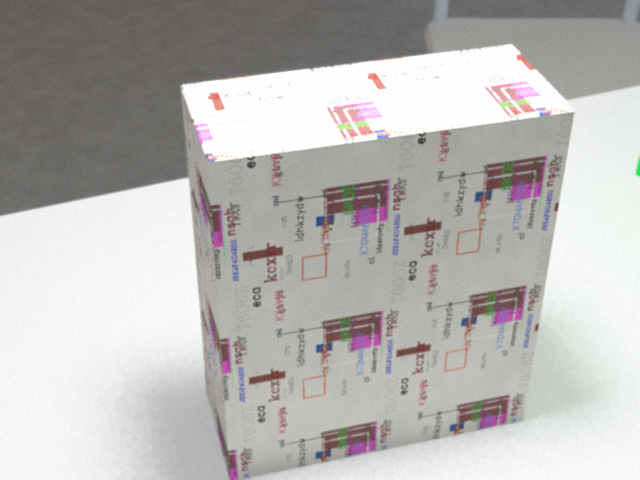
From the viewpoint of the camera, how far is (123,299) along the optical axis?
2.064 ft

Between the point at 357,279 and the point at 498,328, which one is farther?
the point at 498,328

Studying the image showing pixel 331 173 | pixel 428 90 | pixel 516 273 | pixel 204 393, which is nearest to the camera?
pixel 331 173

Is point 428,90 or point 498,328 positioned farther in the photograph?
point 498,328

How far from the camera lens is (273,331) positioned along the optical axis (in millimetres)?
466

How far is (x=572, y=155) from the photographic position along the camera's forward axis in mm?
764

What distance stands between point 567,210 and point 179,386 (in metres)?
0.297

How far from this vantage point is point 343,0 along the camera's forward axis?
3321mm

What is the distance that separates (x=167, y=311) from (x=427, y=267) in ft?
0.681

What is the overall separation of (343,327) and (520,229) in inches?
3.58

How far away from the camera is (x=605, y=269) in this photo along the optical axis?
2.149ft

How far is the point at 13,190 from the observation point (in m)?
2.435

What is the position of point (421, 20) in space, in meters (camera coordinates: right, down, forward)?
(0.310, -0.670, 3.202)

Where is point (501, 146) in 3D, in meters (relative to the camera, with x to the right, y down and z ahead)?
(0.076, -0.039, 0.440)

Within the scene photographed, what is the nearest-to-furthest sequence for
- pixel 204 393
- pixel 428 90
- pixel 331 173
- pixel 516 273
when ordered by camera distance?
pixel 331 173 → pixel 428 90 → pixel 516 273 → pixel 204 393

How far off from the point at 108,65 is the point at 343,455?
2.570 metres

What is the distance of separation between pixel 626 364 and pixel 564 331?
0.040 m

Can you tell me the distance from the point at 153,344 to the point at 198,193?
6.65 inches

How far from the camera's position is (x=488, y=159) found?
442mm

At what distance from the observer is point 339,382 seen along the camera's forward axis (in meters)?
0.495

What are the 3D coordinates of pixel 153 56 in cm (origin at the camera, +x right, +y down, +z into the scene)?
(-47.6, -52.4, 299.7)

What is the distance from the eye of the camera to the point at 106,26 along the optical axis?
10.361 ft

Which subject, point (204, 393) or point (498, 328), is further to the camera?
point (204, 393)
